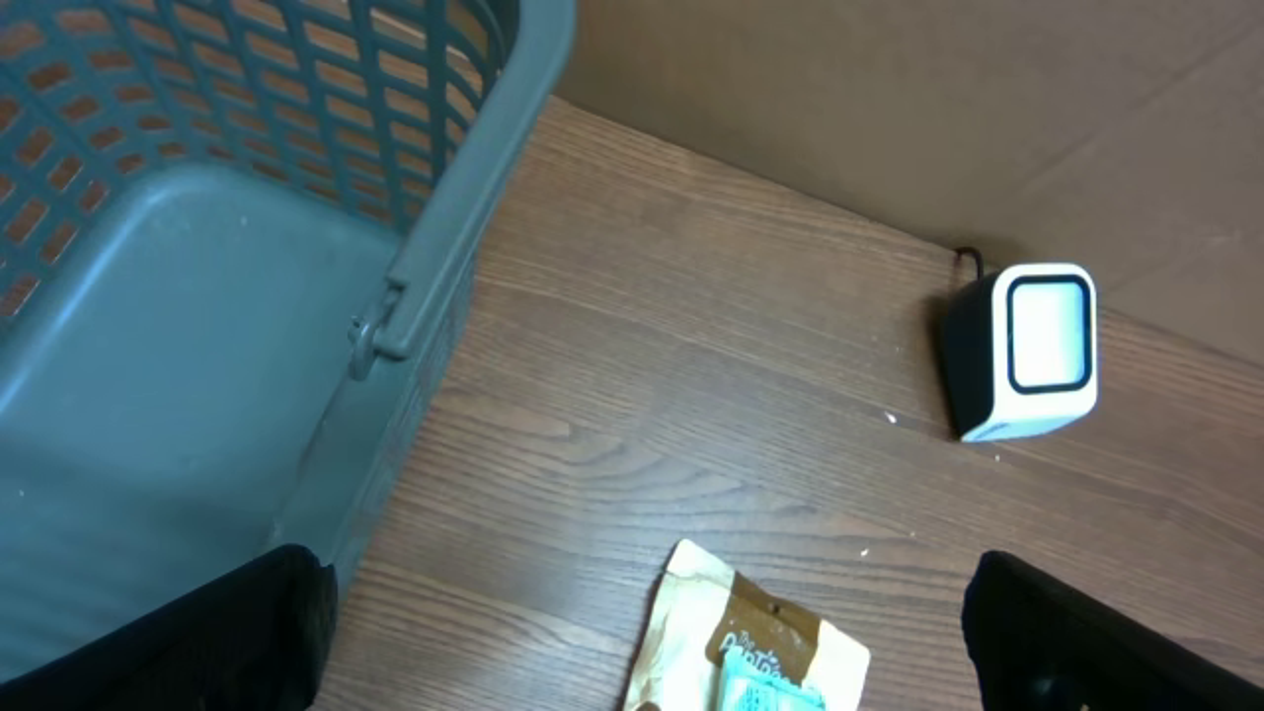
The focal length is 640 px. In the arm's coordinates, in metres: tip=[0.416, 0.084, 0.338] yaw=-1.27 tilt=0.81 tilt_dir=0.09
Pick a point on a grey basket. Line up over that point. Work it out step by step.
Grey basket: at (257, 166)
Spot straight below the gripper: (520, 576)
Gap right in the image ≈ -0.187 m
Gap up in the image ≈ 0.248 m
Image right, in the arm's axes = (cos(yaw), sin(yaw)) = (cos(-1.27), sin(-1.27)) = (0.296, -0.955)
Image up, in the arm's axes = (-sin(yaw), cos(yaw)) = (0.955, 0.296)
Move = gap right × image right + gap up × image up = -0.187 × (0.296, -0.955) + 0.248 × (0.955, 0.296) = (0.181, 0.252) m
New position = tip + move = (0.416, 0.084) + (0.181, 0.252) = (0.597, 0.336) m
Distance to move = √(0.181² + 0.252²) = 0.310 m
Lined up before the move (within 0.02 m)? 0.310 ≥ 0.02, so no
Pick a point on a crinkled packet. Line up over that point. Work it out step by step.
Crinkled packet: at (713, 615)
Spot straight below the gripper: (520, 576)
Gap right in the image ≈ 0.124 m
Gap up in the image ≈ -0.023 m
Image right, in the arm's axes = (cos(yaw), sin(yaw)) = (cos(-1.27), sin(-1.27)) = (0.296, -0.955)
Image up, in the arm's axes = (-sin(yaw), cos(yaw)) = (0.955, 0.296)
Move = gap right × image right + gap up × image up = 0.124 × (0.296, -0.955) + (-0.023) × (0.955, 0.296) = (0.015, -0.125) m
New position = tip + move = (0.416, 0.084) + (0.015, -0.125) = (0.431, -0.041) m
Distance to move = √(0.015² + (-0.125)²) = 0.126 m
Lined up before the move (within 0.02 m)? 0.126 ≥ 0.02, so no
